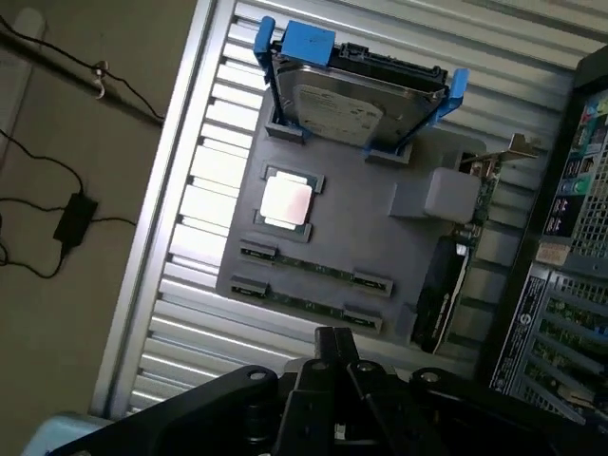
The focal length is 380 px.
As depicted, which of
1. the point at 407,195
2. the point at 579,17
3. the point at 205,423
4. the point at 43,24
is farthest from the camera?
the point at 43,24

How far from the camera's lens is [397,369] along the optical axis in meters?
0.367

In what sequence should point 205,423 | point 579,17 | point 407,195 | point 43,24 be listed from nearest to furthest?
point 205,423, point 407,195, point 579,17, point 43,24

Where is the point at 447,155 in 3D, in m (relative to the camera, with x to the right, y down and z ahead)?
(0.131, -0.070, 0.337)

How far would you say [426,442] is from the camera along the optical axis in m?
0.071

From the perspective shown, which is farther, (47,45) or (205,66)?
(47,45)

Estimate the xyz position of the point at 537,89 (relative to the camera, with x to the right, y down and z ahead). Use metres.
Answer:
(0.224, -0.137, 0.355)

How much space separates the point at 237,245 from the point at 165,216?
77 mm

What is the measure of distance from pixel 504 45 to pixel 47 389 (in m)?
1.587

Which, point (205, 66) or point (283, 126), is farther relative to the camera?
point (205, 66)

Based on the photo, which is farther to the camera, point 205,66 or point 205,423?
point 205,66

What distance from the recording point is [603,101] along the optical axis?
0.314 metres

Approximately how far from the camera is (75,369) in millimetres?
1268

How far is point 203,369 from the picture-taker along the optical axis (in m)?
0.374

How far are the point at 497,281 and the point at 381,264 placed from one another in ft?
0.387

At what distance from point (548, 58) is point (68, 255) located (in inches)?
54.03

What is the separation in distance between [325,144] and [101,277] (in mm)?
1158

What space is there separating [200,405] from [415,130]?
0.763ft

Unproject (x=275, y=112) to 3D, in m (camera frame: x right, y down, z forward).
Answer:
(-0.024, -0.101, 0.314)

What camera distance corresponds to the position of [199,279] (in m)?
0.367

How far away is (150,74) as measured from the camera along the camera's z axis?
1.197 m

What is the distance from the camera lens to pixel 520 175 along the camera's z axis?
359mm

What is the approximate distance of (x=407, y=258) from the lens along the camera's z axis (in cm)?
35.3
